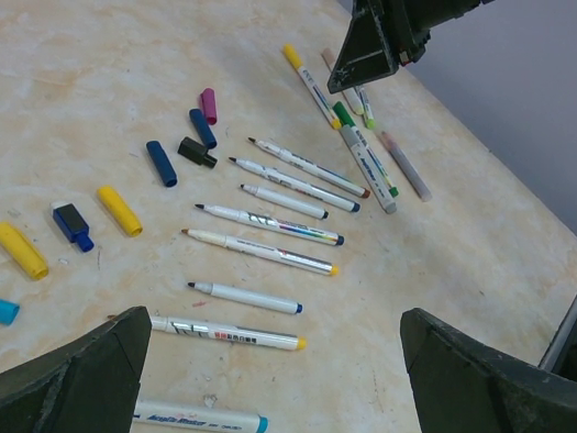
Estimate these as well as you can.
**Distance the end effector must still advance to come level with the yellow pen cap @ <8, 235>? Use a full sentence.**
Counting only the direction the gripper points, the yellow pen cap @ <8, 235> is ahead of the jaw tips by 0.098 m.

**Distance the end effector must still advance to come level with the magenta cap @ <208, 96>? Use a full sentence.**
Counting only the direction the gripper points, the magenta cap @ <208, 96> is ahead of the jaw tips by 0.313 m.

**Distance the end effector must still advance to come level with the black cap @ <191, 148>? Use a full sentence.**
Counting only the direction the gripper points, the black cap @ <191, 148> is ahead of the jaw tips by 0.228 m.

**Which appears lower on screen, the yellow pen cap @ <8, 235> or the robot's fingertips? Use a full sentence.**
The robot's fingertips are lower in the 2D image.

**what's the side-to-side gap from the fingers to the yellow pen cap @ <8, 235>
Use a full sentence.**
The side-to-side move that centers the gripper on the yellow pen cap @ <8, 235> is 0.164 m left.

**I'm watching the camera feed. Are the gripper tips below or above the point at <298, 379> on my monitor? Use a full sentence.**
In the camera image, the gripper tips are above the point at <298, 379>.

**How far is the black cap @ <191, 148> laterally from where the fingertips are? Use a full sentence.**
The side-to-side move that centers the gripper on the black cap @ <191, 148> is 0.073 m left.

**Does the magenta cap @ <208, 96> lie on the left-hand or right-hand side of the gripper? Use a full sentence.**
The lateral correction needed for the magenta cap @ <208, 96> is to the left.

